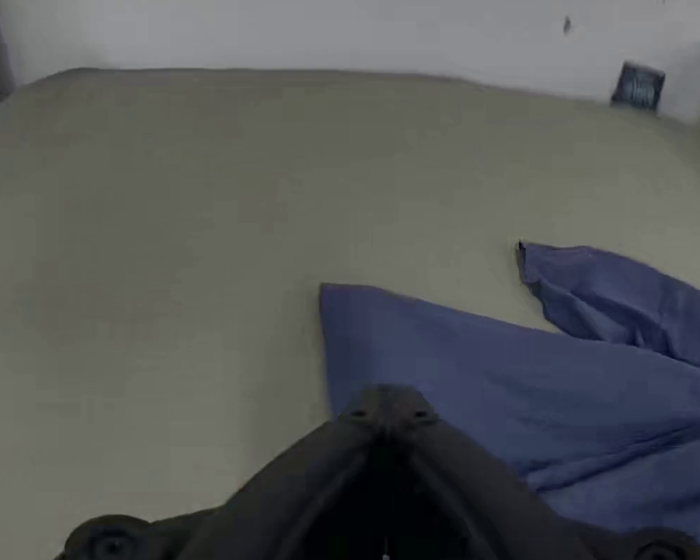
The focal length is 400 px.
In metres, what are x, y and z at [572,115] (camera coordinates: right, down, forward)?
(0.507, -0.368, 0.758)

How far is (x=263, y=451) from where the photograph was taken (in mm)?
308

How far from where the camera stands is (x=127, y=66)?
84.0 centimetres

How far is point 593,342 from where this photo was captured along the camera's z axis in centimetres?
35.6

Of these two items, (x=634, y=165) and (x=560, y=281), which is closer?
(x=560, y=281)

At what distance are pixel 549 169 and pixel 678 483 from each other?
51.4 centimetres

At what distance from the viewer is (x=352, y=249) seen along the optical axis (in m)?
0.45

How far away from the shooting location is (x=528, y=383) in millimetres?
337

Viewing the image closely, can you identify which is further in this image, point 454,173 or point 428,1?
point 428,1

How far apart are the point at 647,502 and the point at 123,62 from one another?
50.53 inches

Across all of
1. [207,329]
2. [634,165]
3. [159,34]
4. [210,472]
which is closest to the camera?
[210,472]

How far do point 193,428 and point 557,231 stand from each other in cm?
49.0

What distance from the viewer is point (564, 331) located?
1.249 ft

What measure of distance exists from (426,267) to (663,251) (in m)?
0.38

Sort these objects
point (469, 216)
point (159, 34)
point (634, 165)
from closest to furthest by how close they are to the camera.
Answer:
point (469, 216) < point (634, 165) < point (159, 34)

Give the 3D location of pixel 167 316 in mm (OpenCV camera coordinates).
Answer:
(-187, 41, 385)

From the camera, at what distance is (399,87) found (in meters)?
0.78

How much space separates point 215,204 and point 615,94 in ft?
3.56

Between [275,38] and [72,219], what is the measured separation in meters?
0.62

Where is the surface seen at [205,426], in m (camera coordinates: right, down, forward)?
(-0.125, 0.128, 0.318)

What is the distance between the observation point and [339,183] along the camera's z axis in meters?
0.54

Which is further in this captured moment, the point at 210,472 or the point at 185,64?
the point at 185,64

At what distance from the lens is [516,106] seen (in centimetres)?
76.1
